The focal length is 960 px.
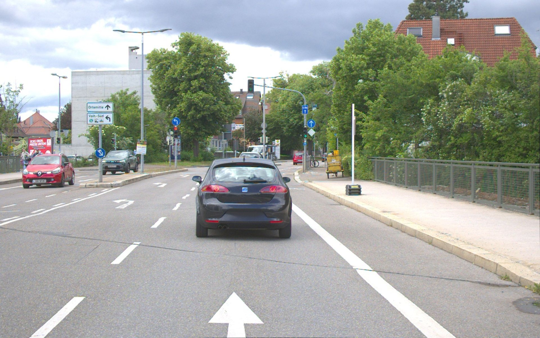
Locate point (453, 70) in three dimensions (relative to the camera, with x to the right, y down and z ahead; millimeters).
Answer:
(8022, -4079, 41674)

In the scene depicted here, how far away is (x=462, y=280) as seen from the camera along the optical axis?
1194 centimetres

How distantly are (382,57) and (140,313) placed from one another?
4046cm

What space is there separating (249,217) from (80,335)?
8.29 meters

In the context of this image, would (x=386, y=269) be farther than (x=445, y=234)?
No

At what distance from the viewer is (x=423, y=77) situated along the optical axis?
42769 mm

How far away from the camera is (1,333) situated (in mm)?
8041

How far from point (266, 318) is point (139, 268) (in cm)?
412

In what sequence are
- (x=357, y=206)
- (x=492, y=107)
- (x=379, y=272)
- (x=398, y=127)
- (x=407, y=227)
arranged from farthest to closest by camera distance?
(x=398, y=127) > (x=492, y=107) > (x=357, y=206) > (x=407, y=227) > (x=379, y=272)

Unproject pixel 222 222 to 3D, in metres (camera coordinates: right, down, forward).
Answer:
(-0.77, 0.95, 16.30)

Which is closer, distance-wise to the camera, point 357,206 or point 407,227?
point 407,227

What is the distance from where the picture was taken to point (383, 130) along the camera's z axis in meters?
44.4

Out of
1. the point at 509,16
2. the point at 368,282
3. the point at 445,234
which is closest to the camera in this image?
the point at 368,282

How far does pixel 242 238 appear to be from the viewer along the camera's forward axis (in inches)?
674

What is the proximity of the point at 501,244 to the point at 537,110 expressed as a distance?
24.6 m

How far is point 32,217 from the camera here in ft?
68.4

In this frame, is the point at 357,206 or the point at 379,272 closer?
the point at 379,272

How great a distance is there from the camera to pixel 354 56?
160 feet

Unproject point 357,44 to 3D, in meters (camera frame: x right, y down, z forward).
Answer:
(4.49, -6.03, 48.49)

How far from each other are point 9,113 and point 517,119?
130ft

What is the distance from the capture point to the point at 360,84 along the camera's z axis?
48.9 m

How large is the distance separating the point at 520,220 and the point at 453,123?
2168cm

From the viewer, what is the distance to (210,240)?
16.6 metres
